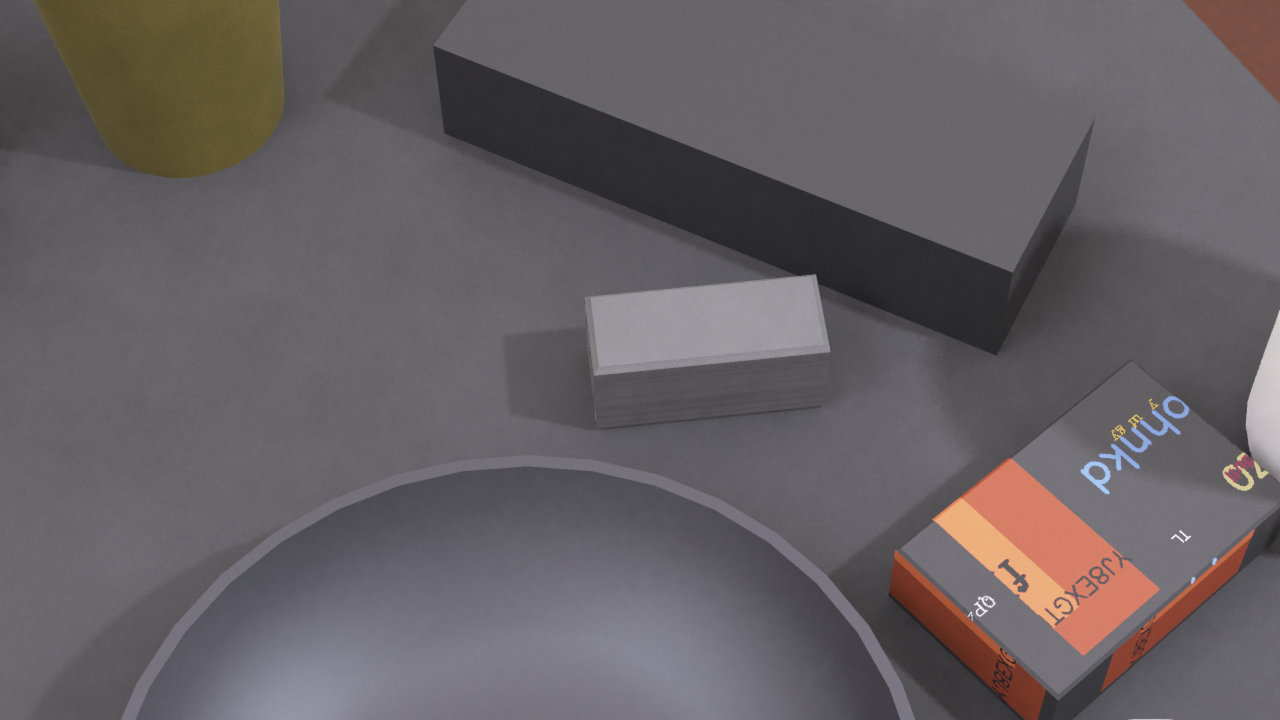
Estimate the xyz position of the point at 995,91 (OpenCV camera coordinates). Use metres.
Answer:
(0.089, -0.067, 0.595)

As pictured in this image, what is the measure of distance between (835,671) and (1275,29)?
4.114 ft

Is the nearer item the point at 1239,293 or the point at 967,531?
the point at 967,531

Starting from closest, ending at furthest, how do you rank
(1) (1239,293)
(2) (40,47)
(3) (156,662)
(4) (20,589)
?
1. (3) (156,662)
2. (4) (20,589)
3. (1) (1239,293)
4. (2) (40,47)

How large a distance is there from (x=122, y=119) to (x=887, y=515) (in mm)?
219

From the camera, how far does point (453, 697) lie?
1.765 feet

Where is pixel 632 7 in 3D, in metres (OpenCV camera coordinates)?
(-0.002, -0.091, 0.613)

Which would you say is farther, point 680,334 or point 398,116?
point 398,116

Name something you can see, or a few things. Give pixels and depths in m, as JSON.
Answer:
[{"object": "block", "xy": [707, 351], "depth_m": 0.563}]

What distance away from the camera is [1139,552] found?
1.753 ft

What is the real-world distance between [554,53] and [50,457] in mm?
161

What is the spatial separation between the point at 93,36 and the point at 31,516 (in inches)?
4.61

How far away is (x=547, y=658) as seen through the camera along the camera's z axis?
21.32 inches

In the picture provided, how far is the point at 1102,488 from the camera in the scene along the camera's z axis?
0.544 m

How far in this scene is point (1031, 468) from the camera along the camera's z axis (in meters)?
0.547

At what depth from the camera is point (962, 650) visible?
53.9 centimetres

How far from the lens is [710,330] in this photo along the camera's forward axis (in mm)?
567

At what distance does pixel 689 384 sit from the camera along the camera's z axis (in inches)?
22.41
